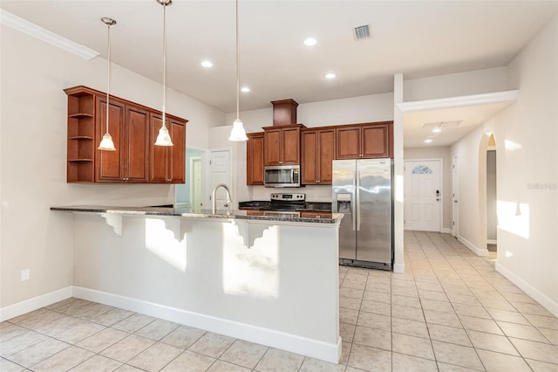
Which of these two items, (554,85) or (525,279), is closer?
(554,85)

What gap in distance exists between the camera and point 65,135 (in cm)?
323

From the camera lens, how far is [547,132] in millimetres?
2943

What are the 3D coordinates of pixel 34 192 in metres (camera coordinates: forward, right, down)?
(2.96, -2.63, 0.07)

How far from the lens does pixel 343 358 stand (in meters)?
2.09

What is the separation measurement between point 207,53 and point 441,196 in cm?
712

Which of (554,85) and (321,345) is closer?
(321,345)

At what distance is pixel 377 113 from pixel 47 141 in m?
4.91

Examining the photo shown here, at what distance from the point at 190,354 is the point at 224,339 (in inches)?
12.1

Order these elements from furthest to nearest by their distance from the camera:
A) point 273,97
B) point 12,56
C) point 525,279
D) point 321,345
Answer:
point 273,97
point 525,279
point 12,56
point 321,345

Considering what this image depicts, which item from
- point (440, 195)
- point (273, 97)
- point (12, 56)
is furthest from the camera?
point (440, 195)

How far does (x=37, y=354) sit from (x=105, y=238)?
1169mm

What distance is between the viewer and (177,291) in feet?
8.74

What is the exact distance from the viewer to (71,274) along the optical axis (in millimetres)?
3340

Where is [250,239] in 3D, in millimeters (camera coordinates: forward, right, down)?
(2328, -240, 454)

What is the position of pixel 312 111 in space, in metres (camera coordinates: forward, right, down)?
(5.59, 0.68, -1.51)

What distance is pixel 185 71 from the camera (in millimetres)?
4051

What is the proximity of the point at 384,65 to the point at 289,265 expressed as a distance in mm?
3230

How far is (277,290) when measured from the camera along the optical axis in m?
2.25

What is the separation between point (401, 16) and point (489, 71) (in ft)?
7.46

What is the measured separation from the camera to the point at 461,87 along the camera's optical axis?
4.18m

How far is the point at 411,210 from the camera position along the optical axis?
8094mm

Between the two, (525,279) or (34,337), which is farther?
(525,279)
